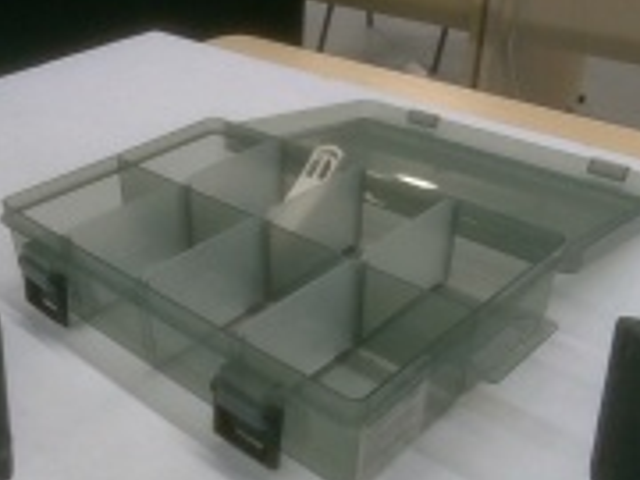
<question>The box at (318, 286) and the surface at (272, 23): which is further from the camera?</question>
<answer>The surface at (272, 23).</answer>
<question>From the camera, how far is the surface at (197, 364) in centimeters?</question>
<answer>That's 26.1cm.</answer>
<question>Let me know how far beyond the surface at (240, 247) the surface at (453, 23) sits along the viewing direction. I need it in centimeters.</question>
<answer>The gap is 160.9cm.</answer>
<question>Check which of the surface at (190, 264) and the surface at (328, 37) is farther from the camera.</question>
<answer>The surface at (328, 37), by depth.</answer>
